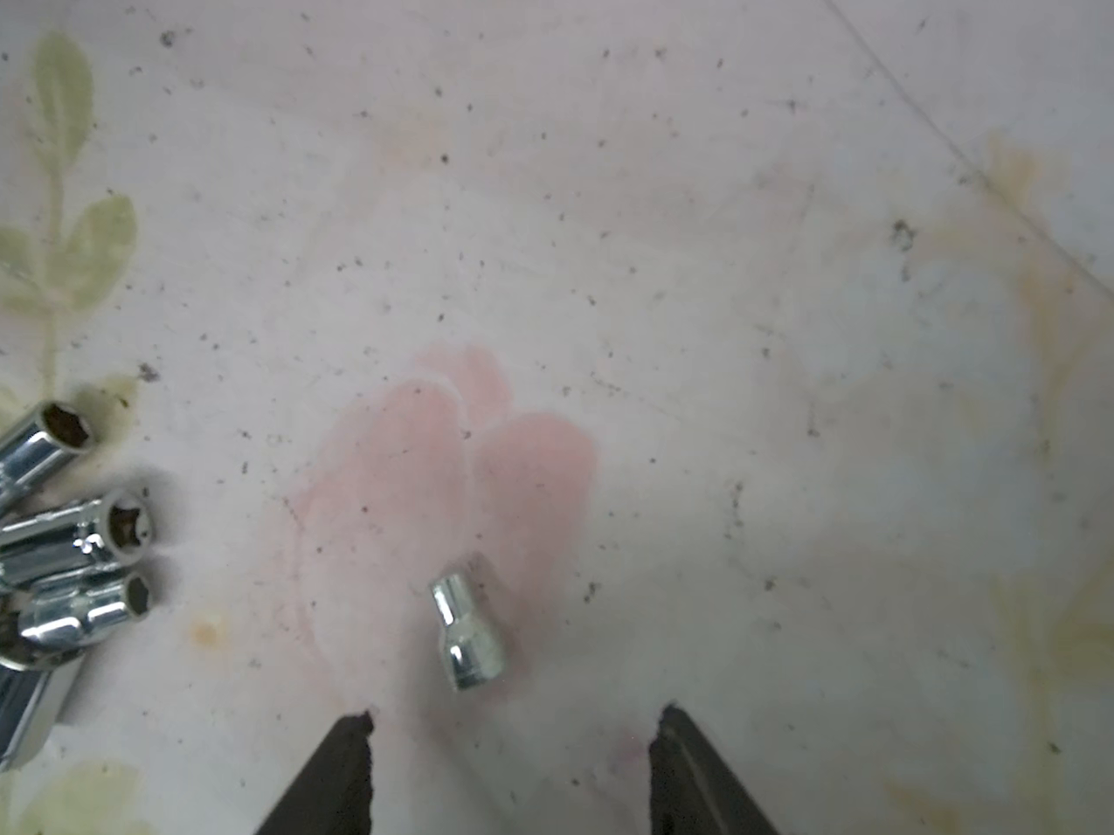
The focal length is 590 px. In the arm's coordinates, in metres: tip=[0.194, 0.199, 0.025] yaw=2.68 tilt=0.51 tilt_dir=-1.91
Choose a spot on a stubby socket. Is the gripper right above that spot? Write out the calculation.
Stubby socket: at (26, 455)
Going straight down, the gripper lands at: (513, 705)
Error right in the picture ≈ -0.090 m
Error up in the picture ≈ 0.044 m
Picture right, in the arm's axes = (cos(yaw), sin(yaw)) = (cos(2.68), sin(2.68)) = (-0.895, 0.445)
Picture up, in the arm's axes = (-sin(yaw), cos(yaw)) = (-0.445, -0.895)
Move = error right × picture right + error up × picture up = -0.090 × (-0.895, 0.445) + 0.044 × (-0.445, -0.895) = (0.061, -0.079) m
New position = tip + move = (0.194, 0.199) + (0.061, -0.079) = (0.255, 0.120) m
Distance to move = √(0.061² + (-0.079)²) = 0.100 m
Lined up (within 0.02 m)? 0.100 ≥ 0.02, so no
